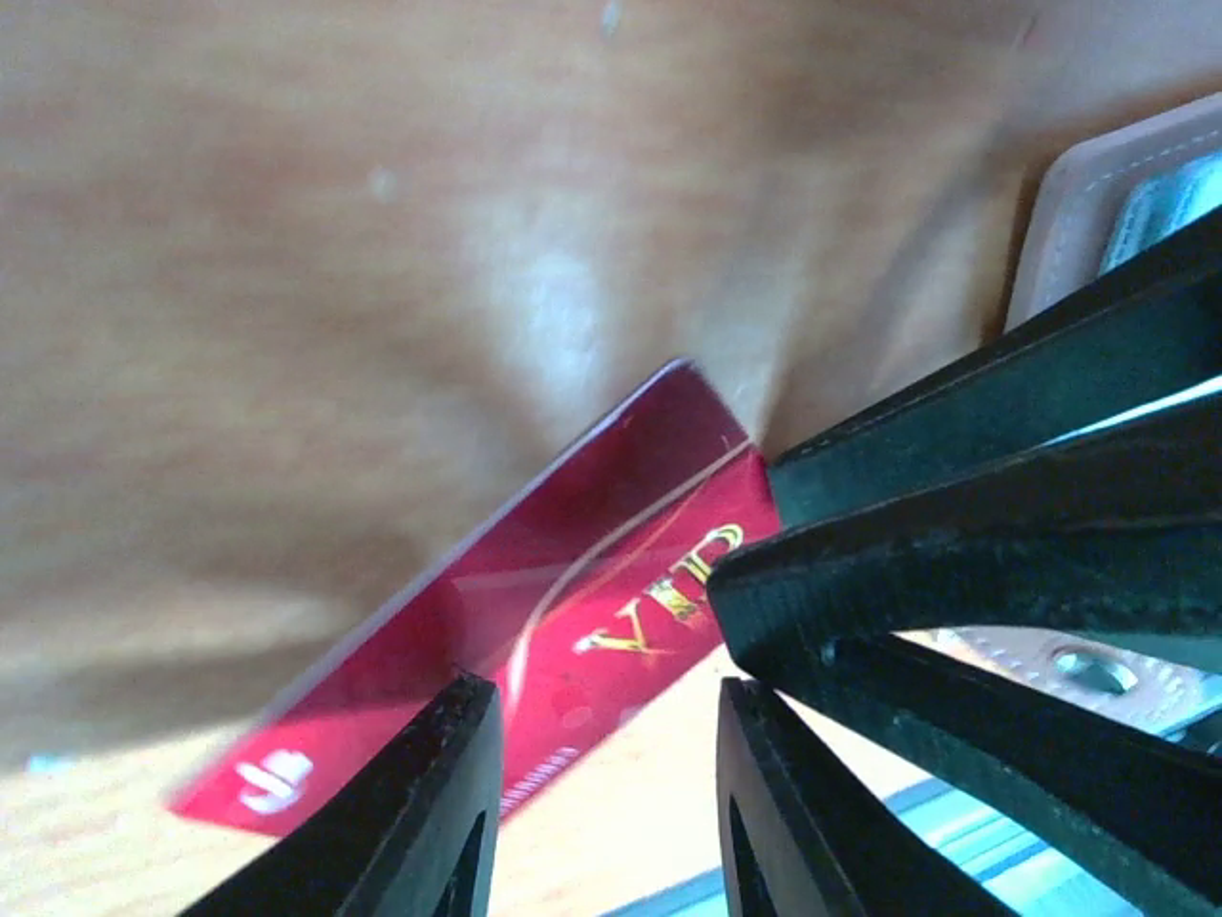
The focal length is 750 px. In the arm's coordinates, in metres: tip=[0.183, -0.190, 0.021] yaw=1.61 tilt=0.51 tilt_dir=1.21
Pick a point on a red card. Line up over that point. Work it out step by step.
Red card: pixel (569, 600)
Going straight down, the gripper lands at: (562, 636)
Gap right in the picture ≈ 0.001 m
Gap up in the picture ≈ 0.007 m
Picture right, in the arm's axes = (cos(yaw), sin(yaw)) = (cos(1.61), sin(1.61)) = (-0.039, 0.999)
Picture up, in the arm's axes = (-sin(yaw), cos(yaw)) = (-0.999, -0.039)
Move = gap right × picture right + gap up × picture up = 0.001 × (-0.039, 0.999) + 0.007 × (-0.999, -0.039) = (-0.007, 0.001) m
Target = tip + move = (0.183, -0.190) + (-0.007, 0.001) = (0.176, -0.189) m
Distance to move = √((-0.007)² + 0.001²) = 0.007 m
Lined up already (within 0.02 m)? 0.007 < 0.02, so yes
